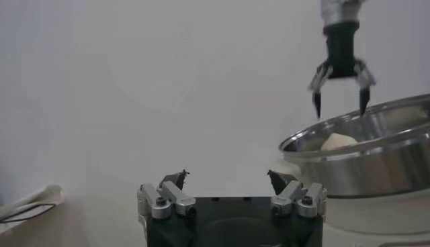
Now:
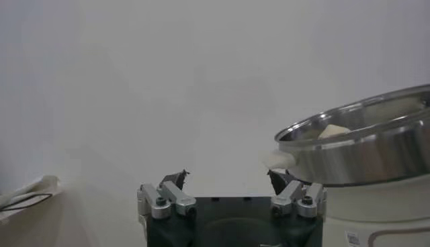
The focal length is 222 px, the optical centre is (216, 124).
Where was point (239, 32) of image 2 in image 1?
[241, 40]
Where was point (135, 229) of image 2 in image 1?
[138, 237]
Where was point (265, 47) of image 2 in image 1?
[267, 55]
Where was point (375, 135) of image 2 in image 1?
[381, 148]
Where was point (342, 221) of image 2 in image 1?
[348, 233]
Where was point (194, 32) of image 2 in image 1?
[196, 41]
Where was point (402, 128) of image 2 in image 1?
[408, 141]
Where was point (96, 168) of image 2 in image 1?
[99, 177]
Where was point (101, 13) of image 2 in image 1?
[104, 23]
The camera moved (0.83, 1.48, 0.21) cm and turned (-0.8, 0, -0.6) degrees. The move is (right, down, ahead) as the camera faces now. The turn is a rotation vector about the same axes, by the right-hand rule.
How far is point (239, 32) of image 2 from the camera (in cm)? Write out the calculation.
In image 1: (241, 40)
Lens distortion: small
Without the rotation = (241, 40) rotated by (0.8, 0, 0.6) degrees = (242, 37)
Shift in y = 37 - 32 = 5 px, too small to triangulate
Depth by eye ≈ 67.2 cm
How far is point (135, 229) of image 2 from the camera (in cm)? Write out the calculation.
In image 1: (138, 237)
Lens distortion: small
Without the rotation = (138, 237) rotated by (0.8, 0, 0.6) degrees = (137, 232)
Shift in y = 232 - 229 = 3 px, too small to triangulate
Depth by eye ≈ 70.6 cm
